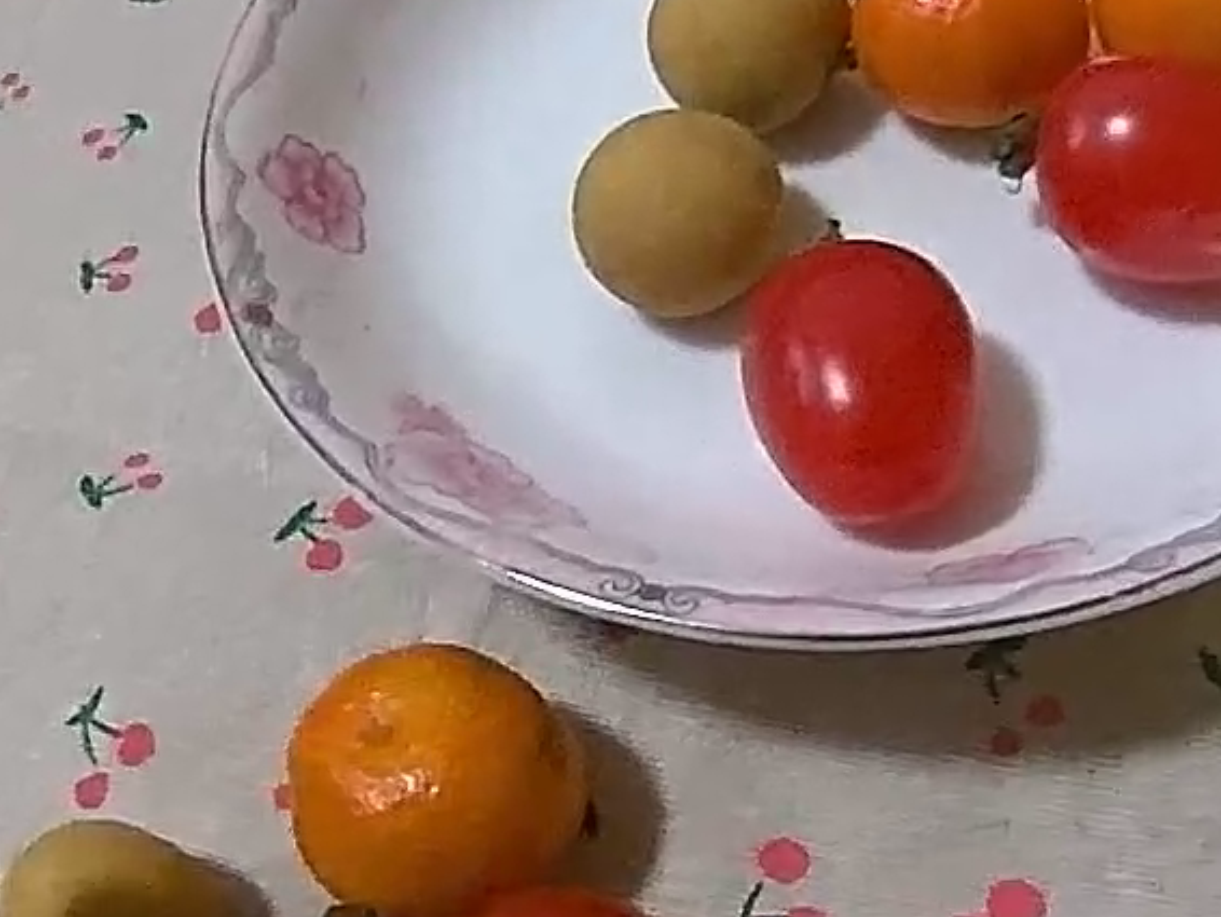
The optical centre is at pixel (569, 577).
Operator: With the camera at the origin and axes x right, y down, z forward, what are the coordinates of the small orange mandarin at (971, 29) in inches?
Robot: (2.2, -2.9, 8.0)
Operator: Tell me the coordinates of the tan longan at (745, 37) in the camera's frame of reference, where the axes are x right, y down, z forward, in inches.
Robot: (1.1, -3.0, 8.4)
